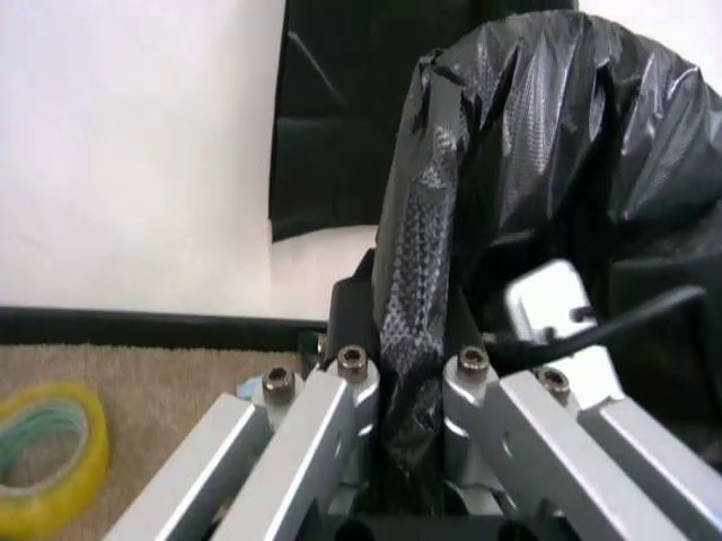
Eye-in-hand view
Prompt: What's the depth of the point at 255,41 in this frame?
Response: ~36.5 centimeters

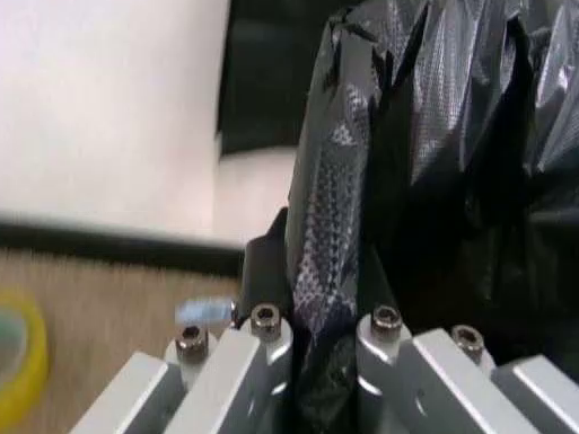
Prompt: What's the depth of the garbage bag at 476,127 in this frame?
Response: ~14.9 centimeters

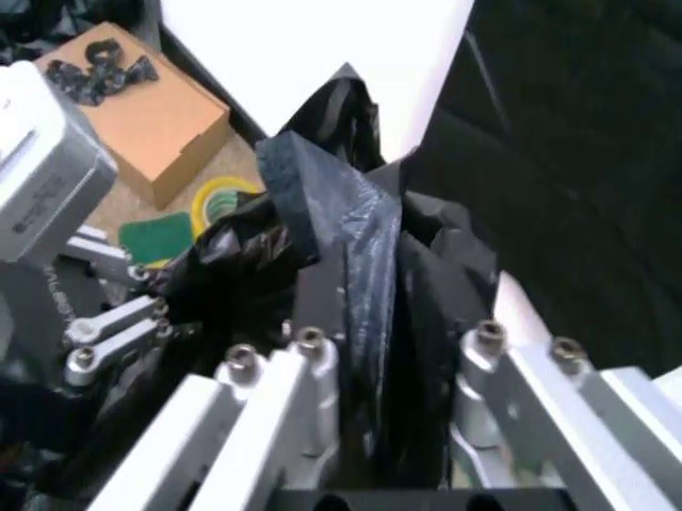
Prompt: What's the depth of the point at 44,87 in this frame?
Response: ~11.5 centimeters

